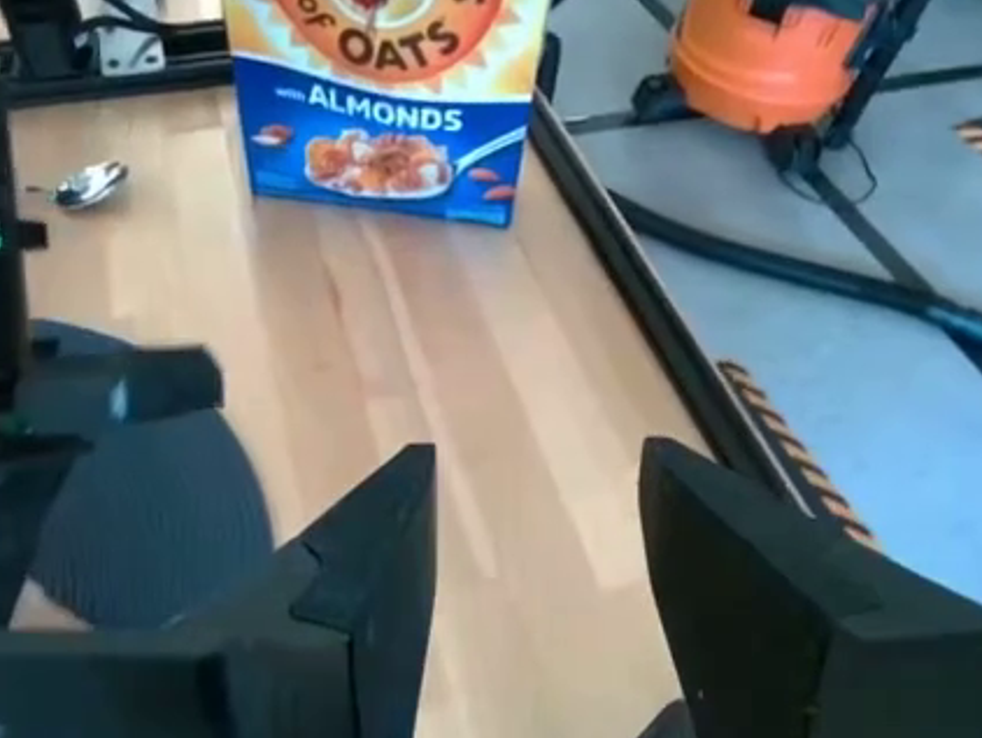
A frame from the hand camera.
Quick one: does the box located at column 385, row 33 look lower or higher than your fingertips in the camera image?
The box located at column 385, row 33 is higher in the camera image.
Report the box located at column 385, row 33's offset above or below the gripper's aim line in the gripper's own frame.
It's 7.6 centimetres up in the gripper's frame.
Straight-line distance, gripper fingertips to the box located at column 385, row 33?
I estimate 39.2 centimetres.
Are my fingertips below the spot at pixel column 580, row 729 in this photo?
No.
